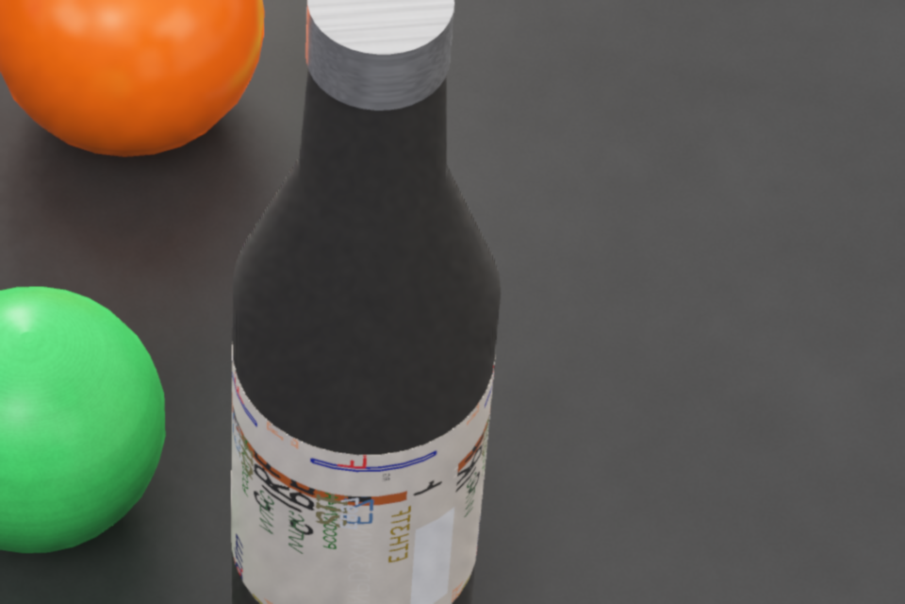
which of the bottle at (364, 334) and the spot at (221, 186) does the camera see from farther away
Reply in plain English.
=> Seen from the camera, of the bottle at (364, 334) and the spot at (221, 186) the further one is the spot at (221, 186).
the depth at the spot at (464, 565)? A rough figure will do. Reply in plain English.
=> From the lens, the spot at (464, 565) is about 89 centimeters away.
Report the depth value at the spot at (375, 164). A rough figure will do. Reply in plain English.
=> The camera sees the spot at (375, 164) at a depth of 77 centimeters.
